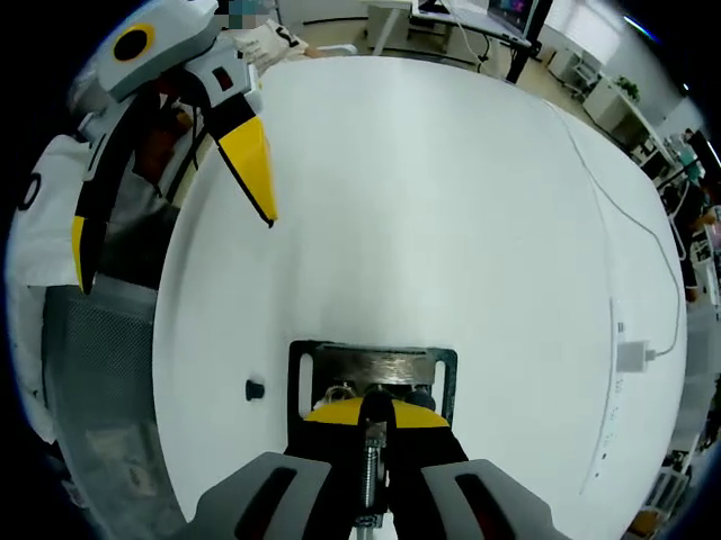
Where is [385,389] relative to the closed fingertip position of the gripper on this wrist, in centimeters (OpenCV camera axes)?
(0.4, 0.1, 1.3)

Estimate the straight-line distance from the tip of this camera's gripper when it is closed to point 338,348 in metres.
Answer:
0.04

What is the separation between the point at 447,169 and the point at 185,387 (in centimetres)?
36.0

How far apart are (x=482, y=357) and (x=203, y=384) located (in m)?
0.26

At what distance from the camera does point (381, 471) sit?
0.461ft

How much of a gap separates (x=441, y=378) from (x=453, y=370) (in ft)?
0.04

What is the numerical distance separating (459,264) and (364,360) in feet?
0.40

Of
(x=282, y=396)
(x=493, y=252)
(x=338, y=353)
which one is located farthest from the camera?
(x=493, y=252)

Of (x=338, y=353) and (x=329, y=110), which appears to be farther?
(x=329, y=110)

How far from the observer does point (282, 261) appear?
0.660 feet

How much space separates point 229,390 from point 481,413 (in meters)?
0.23

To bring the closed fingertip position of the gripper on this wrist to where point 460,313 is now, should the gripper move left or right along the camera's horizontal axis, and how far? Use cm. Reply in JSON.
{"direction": "right", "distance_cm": 7.1}

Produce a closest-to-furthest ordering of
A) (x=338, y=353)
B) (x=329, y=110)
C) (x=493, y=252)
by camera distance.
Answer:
(x=338, y=353)
(x=493, y=252)
(x=329, y=110)

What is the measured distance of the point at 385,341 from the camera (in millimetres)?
189

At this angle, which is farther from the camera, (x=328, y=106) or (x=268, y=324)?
(x=328, y=106)

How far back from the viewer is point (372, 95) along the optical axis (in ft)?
0.84

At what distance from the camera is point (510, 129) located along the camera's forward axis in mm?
253

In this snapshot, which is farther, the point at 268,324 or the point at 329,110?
the point at 329,110

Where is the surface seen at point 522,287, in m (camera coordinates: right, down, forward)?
(0.147, 0.000, 0.203)

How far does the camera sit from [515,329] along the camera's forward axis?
7.64 inches

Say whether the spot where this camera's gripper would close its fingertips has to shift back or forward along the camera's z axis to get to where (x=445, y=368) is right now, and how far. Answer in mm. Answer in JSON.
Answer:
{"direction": "forward", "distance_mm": 58}

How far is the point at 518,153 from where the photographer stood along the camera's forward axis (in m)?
0.24

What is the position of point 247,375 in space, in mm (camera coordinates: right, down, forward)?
(-110, 77, 179)

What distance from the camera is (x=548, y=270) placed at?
208mm

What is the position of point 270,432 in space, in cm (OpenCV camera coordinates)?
(-8.9, 12.8, 16.9)

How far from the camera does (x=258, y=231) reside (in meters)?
0.21

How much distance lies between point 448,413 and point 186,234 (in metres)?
0.32
